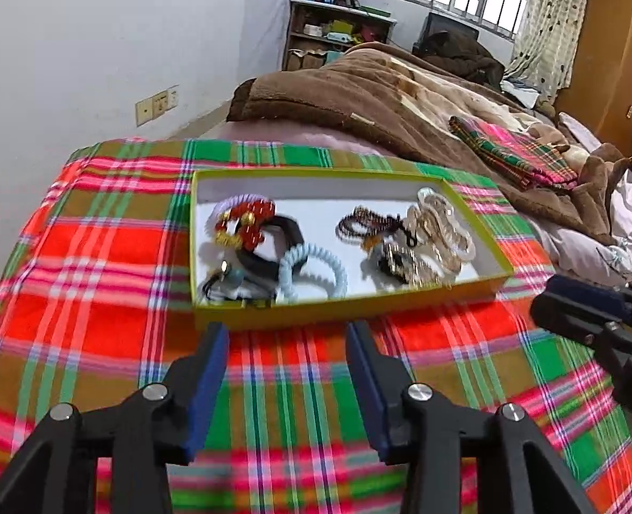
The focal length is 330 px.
Q1. Give the 3D distance separating the checked cloth at pixel column 89, row 283 and the yellow-rimmed box at pixel column 344, row 305. Answer in cm.
A1. 18.7

Q2. Which is the more distant of the checked cloth at pixel column 89, row 283 and pixel column 508, row 41?
A2. pixel column 508, row 41

Q3. Give me the range from the camera to pixel column 472, row 337. Answer in cm.
A3. 24.7

Q4. The yellow-rimmed box at pixel column 344, row 305 is how far from the camera in cm?
A4. 21.5

Q5. Depth-wise, how much farther is pixel column 504, row 83 than pixel column 555, row 247 in cm?
A5. 143.2

Q6. What distance separates pixel column 308, row 436 from the camera in cm?
A6. 17.2

Q7. Pixel column 107, row 373 and pixel column 408, row 441: which one is nearer to the camera?
A7. pixel column 408, row 441

